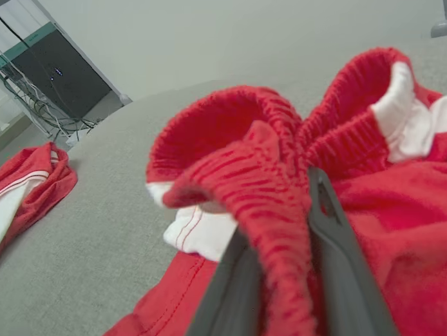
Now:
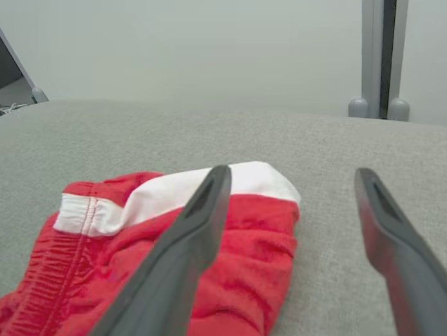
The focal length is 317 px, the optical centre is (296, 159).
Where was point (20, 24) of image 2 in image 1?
[95, 39]
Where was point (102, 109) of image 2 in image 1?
[183, 94]
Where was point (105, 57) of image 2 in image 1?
[172, 50]
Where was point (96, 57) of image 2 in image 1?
[164, 51]
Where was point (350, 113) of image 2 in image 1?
[432, 41]
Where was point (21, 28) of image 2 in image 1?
[96, 42]
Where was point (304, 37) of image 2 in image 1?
out of view
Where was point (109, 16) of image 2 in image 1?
[167, 7]
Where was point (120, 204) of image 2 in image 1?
moved
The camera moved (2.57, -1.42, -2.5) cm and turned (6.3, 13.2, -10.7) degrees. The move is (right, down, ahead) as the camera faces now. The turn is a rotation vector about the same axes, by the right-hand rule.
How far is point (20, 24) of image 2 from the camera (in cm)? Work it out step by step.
In image 1: (95, 39)
Lens distortion: too large to triangulate
Depth by eye ≈ 79.7 cm
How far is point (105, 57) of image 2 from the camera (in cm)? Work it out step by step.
In image 1: (172, 50)
Lens distortion: small
Without the rotation = (172, 50) rotated by (-6.3, -13.2, 10.7) degrees = (107, 48)
Parallax in y = 48 - 57 = -9 px, too small to triangulate
Depth by eye ≈ 76.8 cm
